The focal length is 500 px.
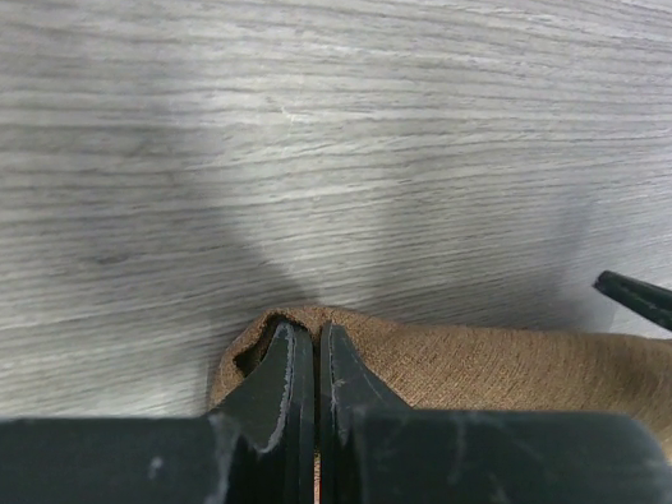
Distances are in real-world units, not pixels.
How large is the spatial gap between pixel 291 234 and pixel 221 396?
0.05 m

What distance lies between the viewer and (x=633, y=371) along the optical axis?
0.629ft

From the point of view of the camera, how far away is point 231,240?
0.435 ft

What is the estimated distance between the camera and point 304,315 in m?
0.14

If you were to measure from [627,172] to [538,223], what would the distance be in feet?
0.18

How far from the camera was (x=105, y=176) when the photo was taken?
111 mm

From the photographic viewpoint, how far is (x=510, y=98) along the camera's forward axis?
165 millimetres

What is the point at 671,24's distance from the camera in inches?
7.58

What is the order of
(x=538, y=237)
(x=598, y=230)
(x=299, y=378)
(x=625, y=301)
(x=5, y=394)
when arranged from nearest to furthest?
1. (x=299, y=378)
2. (x=5, y=394)
3. (x=625, y=301)
4. (x=538, y=237)
5. (x=598, y=230)

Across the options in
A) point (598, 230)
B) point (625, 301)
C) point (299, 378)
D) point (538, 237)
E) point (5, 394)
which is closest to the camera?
point (299, 378)

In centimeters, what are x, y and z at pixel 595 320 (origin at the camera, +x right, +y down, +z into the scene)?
(13.2, 3.5, 25.4)

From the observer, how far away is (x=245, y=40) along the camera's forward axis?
0.12 meters

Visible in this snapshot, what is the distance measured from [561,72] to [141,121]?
0.453 ft

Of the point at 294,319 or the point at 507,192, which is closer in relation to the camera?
the point at 294,319

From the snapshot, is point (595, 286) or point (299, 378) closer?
point (299, 378)

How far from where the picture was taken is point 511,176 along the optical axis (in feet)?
0.59

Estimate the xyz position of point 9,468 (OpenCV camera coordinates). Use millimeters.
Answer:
(-21, 14, 31)

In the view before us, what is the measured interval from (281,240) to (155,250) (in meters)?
0.03

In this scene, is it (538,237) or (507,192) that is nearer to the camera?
(507,192)

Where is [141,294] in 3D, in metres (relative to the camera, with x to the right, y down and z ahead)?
(-0.049, 0.011, 0.125)

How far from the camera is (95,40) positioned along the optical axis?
0.10m

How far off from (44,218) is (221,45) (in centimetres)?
5.5

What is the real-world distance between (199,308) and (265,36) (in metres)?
0.07
